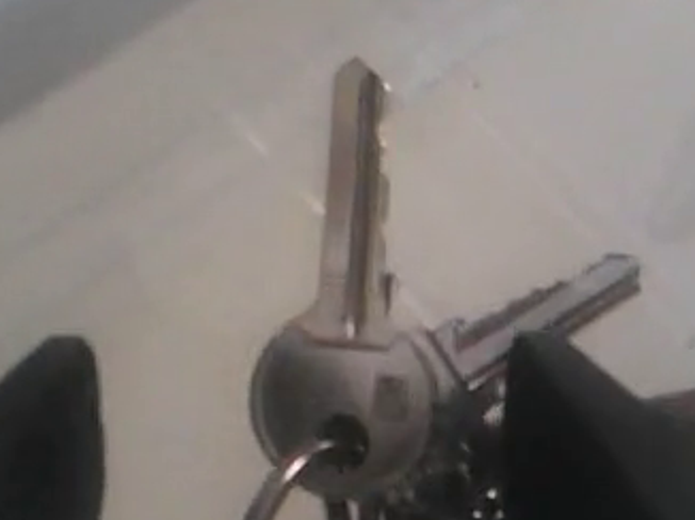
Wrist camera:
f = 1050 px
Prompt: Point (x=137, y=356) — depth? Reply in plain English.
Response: From the viewpoint of this photo, point (x=137, y=356) is 28.0 cm away.

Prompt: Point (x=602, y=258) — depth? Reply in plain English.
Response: From the viewpoint of this photo, point (x=602, y=258) is 29.4 cm away.

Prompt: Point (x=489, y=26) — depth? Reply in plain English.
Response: From the viewpoint of this photo, point (x=489, y=26) is 30.7 cm away.

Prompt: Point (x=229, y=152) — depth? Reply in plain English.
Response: From the viewpoint of this photo, point (x=229, y=152) is 29.0 cm away.

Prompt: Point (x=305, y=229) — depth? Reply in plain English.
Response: From the viewpoint of this photo, point (x=305, y=229) is 29.2 cm away.

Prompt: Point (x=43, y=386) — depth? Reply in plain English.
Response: From the viewpoint of this photo, point (x=43, y=386) is 11.0 cm away.

